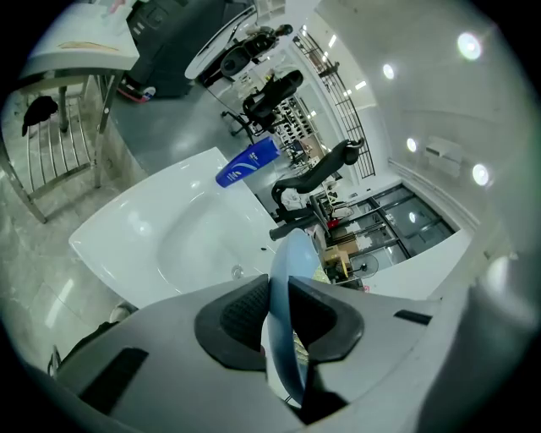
line length point column 192, row 205 to point column 204, row 165 (centimeters):
12
point column 154, row 228 distance from viewpoint (centimeters):
16
point column 232, row 269 → point column 154, row 228 length (centimeters):
29
distance point column 223, row 159 to point column 390, row 193 (centimeters):
666
depth reading for point column 232, row 269 (centimeters):
39
point column 323, row 304 or point column 204, row 165 farther away:
point column 204, row 165
